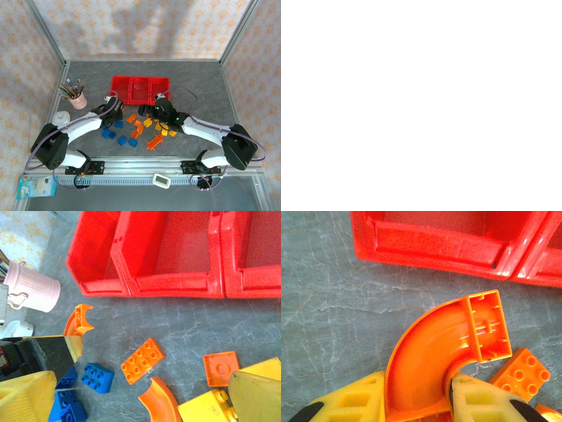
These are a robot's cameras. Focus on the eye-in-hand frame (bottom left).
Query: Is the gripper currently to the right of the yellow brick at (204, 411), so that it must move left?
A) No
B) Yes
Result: A
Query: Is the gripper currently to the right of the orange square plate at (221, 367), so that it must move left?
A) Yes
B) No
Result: B
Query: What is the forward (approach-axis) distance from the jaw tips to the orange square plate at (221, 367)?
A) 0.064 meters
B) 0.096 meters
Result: A
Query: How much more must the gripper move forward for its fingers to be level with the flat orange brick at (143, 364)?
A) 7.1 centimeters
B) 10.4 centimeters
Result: B
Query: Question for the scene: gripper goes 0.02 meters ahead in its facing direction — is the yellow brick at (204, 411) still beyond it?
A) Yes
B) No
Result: A
